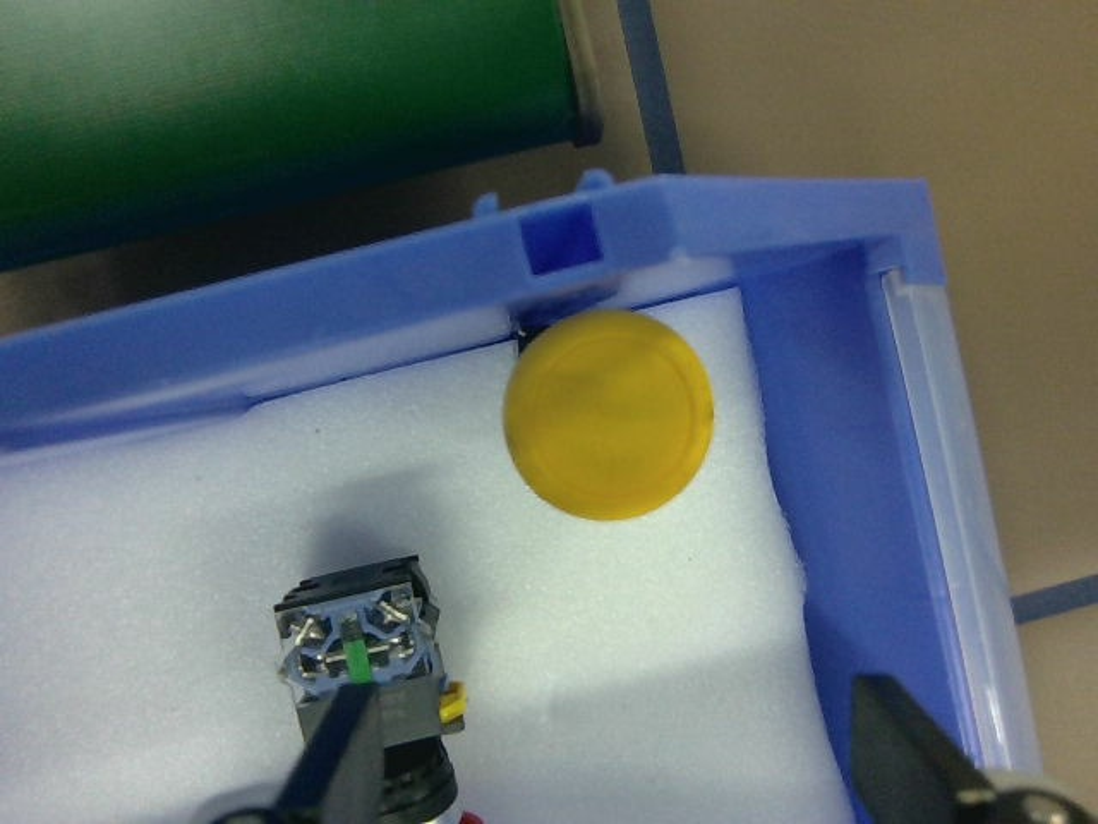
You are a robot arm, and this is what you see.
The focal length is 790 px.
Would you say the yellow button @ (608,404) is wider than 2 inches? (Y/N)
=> N.
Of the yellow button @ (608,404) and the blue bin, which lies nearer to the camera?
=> The blue bin.
